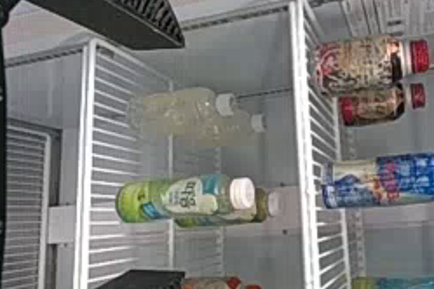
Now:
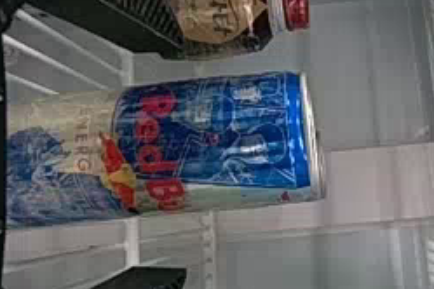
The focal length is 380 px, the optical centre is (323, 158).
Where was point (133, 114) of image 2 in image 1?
[383, 169]
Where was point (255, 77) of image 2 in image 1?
[422, 155]
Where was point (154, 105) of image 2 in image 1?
[389, 166]
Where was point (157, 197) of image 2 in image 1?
[389, 198]
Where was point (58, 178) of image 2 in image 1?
[358, 191]
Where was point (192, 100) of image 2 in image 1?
[402, 165]
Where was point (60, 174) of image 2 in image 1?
[359, 190]
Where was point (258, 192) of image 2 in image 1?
[424, 196]
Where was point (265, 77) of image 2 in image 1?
[426, 155]
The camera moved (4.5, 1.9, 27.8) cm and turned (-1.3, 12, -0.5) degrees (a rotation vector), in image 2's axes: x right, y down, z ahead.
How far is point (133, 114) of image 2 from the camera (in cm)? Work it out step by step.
Match in image 1: (383, 169)
Lens distortion: small
Corrected for the turn = (383, 169) rotated by (1.3, -12, 0.5) degrees = (303, 160)
Disparity in x = 303 - 133 = 170 px
Pixels from centre = 303 - 323 = -20 px
Depth = (focal length * move right - pixels from centre * move ahead) / disparity = (380 * 4.5 - (-20) * 27.8) / 170 = (1710 - (-556)) / 170 = 2266 / 170 = 13.3 cm
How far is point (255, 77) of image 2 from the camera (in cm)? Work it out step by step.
Match in image 1: (422, 155)
Lens distortion: small
Corrected for the turn = (422, 155) rotated by (1.3, -12, 0.5) degrees = (340, 147)
Disparity in x = 340 - 255 = 85 px
Pixels from centre = 340 - 323 = 17 px
Depth = (focal length * move right - pixels from centre * move ahead) / disparity = (380 * 4.5 - 17 * 27.8) / 85 = (1710 - 472.6) / 85 = 1237.4 / 85 = 14.6 cm
